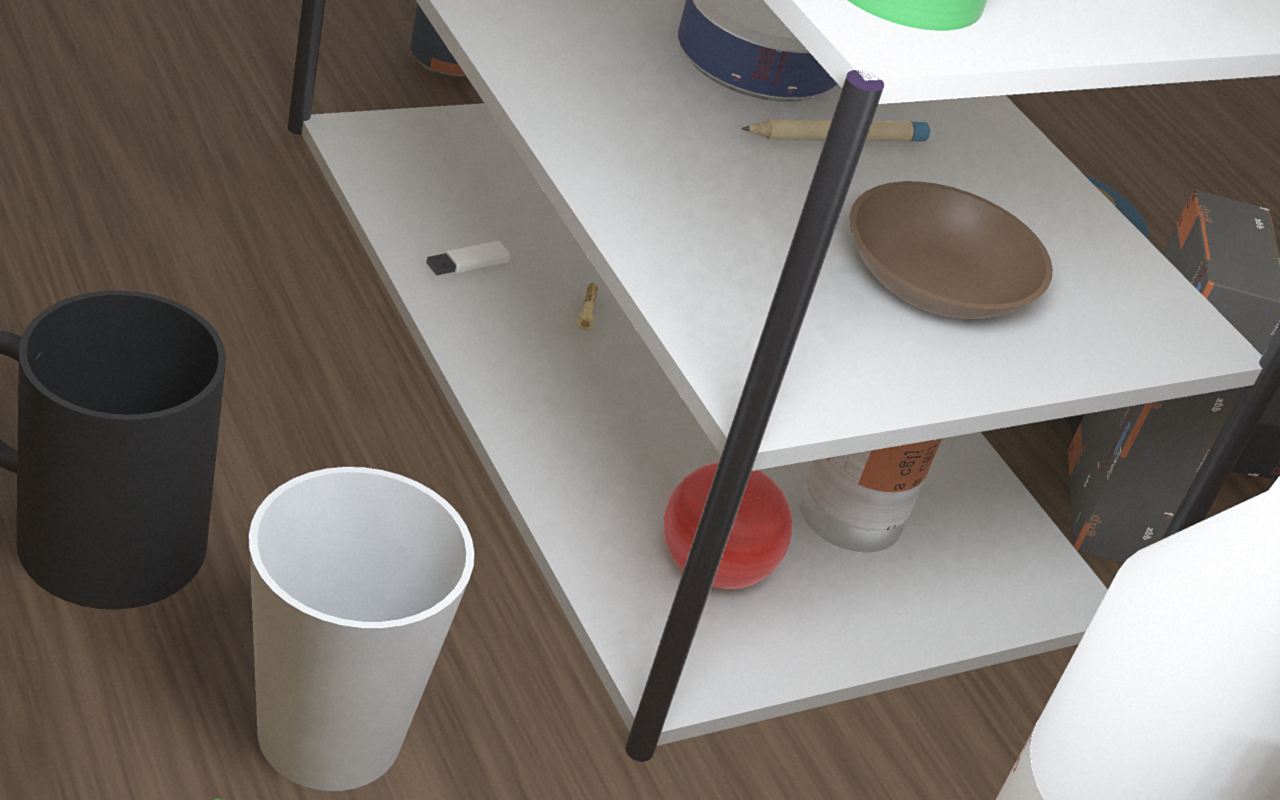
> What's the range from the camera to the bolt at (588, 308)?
103.8 cm
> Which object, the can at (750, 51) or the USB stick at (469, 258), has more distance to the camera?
The USB stick
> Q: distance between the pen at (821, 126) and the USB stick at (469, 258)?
23.6 cm
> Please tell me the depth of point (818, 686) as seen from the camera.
87.2 cm
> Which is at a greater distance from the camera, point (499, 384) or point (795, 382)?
Point (499, 384)
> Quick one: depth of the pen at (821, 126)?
90.5 cm
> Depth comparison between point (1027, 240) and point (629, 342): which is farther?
Point (629, 342)
